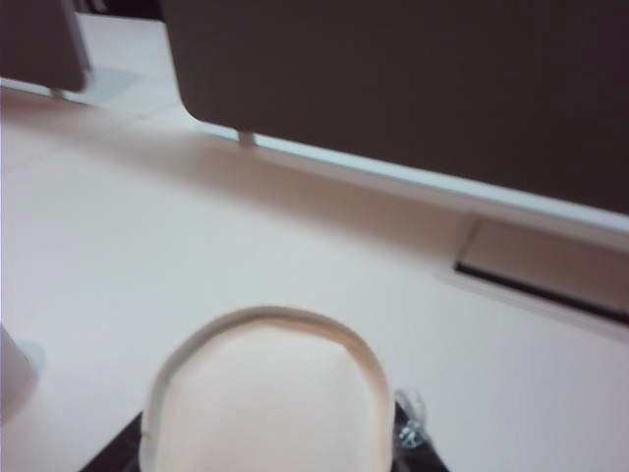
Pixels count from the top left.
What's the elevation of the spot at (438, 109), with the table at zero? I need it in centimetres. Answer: 9.1 centimeters
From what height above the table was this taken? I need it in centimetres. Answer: 22.9 centimeters
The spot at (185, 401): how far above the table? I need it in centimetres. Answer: 14.8 centimeters
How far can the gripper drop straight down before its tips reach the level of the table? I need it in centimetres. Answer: 14.6 centimeters
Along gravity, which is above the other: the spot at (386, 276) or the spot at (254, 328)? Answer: the spot at (254, 328)
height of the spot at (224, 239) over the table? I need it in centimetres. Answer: 0.0 centimeters
